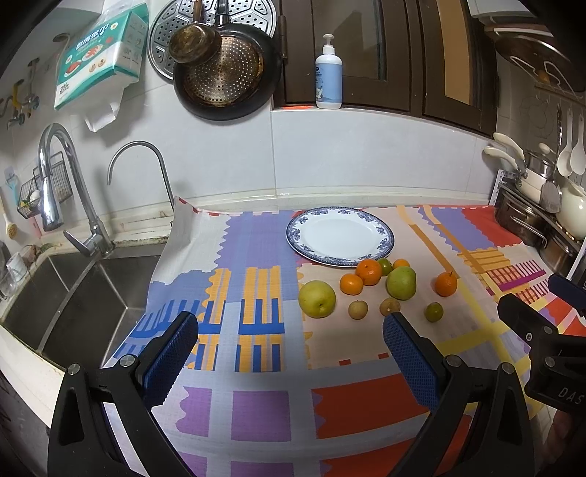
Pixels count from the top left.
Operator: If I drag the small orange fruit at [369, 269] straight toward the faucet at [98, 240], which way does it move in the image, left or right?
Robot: left
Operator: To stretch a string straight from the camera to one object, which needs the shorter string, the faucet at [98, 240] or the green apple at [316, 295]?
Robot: the green apple
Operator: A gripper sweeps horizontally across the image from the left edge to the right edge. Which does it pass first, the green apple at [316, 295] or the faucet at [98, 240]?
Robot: the faucet
